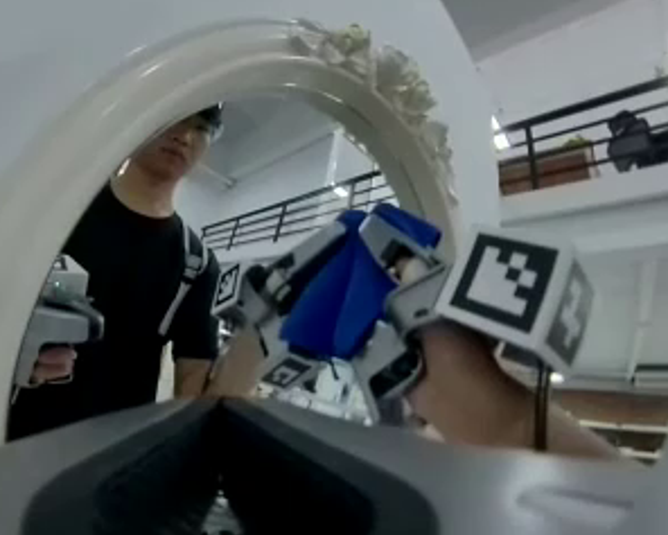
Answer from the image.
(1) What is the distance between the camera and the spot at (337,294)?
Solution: 335 millimeters
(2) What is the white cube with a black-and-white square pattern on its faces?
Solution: A cube with fiducial markers
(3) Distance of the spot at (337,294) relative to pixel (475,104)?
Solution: 695 millimeters
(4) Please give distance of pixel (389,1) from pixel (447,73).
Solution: 209 millimeters
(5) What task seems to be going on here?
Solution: Someone seems to be using hand-held grippers to handle a blue item in front of a mirror, perhaps to wipe it.
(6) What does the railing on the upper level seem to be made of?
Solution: It seems to be made of dark-painted metal.
